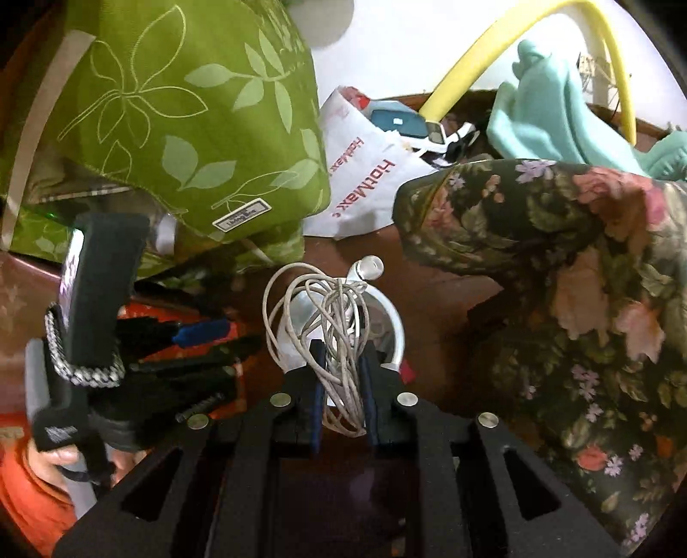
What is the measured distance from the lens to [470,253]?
8.32 inches

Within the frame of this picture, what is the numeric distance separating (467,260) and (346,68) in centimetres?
55.8

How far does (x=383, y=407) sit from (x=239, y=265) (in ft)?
1.87

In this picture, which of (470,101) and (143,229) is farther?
(470,101)

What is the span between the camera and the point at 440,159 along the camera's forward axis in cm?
54.6

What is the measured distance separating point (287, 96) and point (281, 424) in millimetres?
218

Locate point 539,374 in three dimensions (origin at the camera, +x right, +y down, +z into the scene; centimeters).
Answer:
(15.5, 6.9, 14.8)

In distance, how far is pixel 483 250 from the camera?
0.20 metres

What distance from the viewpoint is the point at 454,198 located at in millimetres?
178

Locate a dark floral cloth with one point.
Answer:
(580, 279)

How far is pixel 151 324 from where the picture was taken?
0.16 m

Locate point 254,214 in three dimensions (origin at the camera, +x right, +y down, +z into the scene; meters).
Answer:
(-0.076, -0.065, 0.238)

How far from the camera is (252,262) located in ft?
1.88

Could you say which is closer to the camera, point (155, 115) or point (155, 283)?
point (155, 115)

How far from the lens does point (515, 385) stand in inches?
7.05

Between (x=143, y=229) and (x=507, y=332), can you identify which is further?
(x=507, y=332)

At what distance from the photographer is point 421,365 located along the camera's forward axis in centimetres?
50.6

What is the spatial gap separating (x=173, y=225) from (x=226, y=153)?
0.17 meters
